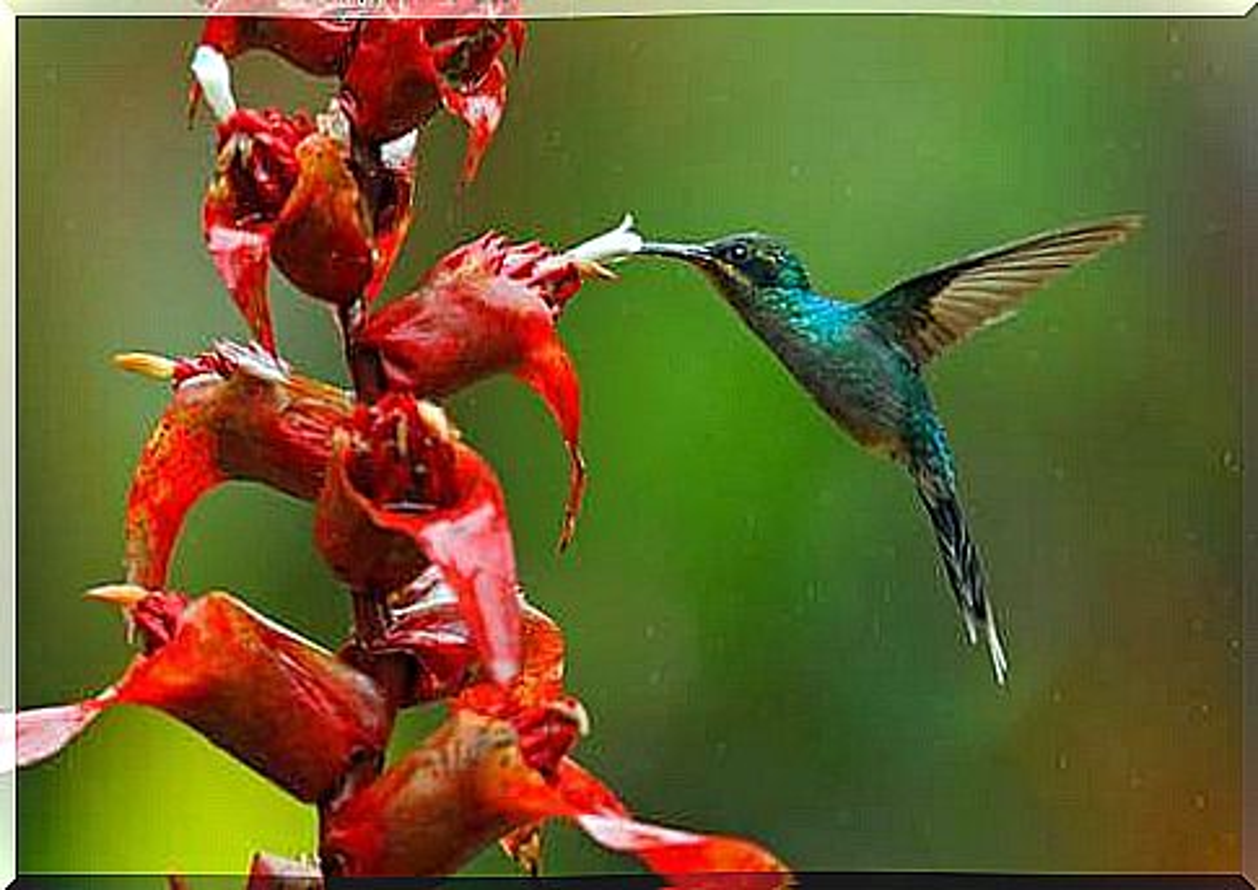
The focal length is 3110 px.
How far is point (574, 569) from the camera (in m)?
0.67
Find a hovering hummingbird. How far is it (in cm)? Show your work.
Position in the image: (896, 356)
Edge pixels: (771, 237), (1005, 673)
Size in the image = √((1005 - 771)² + (673 - 237)²) = 495 px
Real size ≈ 10.6 cm
Distance = focal length × real size / size in the image = 3110 × 10.6 / 495 = 66.6 cm
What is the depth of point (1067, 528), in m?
0.68
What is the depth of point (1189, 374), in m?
0.68
